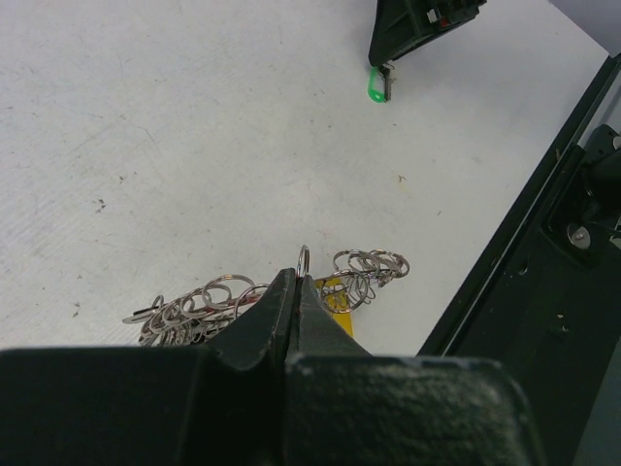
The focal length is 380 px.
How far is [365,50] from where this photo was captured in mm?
413

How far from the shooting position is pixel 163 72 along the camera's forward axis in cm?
34.0

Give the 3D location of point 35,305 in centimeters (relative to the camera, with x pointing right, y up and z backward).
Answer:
(-18.6, -4.6, -25.6)

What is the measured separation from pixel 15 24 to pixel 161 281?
0.833 ft

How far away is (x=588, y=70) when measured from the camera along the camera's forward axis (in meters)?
0.51

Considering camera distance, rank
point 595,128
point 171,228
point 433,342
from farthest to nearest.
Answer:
point 595,128
point 433,342
point 171,228

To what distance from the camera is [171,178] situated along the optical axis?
1.018ft

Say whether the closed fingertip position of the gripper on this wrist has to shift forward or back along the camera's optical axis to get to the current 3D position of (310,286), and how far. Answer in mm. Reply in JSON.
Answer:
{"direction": "back", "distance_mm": 24}

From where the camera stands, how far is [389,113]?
39.4 centimetres

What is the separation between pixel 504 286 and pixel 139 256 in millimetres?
325

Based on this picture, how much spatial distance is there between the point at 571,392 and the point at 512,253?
134mm

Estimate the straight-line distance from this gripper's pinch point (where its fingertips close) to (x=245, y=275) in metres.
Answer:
0.16

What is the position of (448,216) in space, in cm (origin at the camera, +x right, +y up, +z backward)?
(13.7, 2.0, -37.2)

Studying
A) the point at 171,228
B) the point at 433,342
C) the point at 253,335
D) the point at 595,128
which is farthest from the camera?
the point at 595,128

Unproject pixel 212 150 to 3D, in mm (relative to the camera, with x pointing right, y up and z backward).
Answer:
(-83, 74, -327)

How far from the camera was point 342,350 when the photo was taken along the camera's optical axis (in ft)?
0.25

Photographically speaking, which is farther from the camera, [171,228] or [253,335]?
[171,228]

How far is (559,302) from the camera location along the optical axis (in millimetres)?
371

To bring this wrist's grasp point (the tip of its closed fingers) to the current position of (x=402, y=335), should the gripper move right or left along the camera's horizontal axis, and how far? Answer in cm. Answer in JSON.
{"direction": "right", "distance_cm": 8.4}

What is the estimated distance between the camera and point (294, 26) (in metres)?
0.40

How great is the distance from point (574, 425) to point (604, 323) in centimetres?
11.0

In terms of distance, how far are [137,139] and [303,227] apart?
156mm

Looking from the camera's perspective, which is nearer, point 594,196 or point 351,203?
point 351,203

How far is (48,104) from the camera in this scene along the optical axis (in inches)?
11.94

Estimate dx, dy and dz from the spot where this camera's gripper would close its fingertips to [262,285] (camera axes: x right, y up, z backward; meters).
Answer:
(-0.031, -0.020, -0.146)

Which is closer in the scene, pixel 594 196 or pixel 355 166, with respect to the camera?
pixel 355 166

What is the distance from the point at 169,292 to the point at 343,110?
0.24 metres
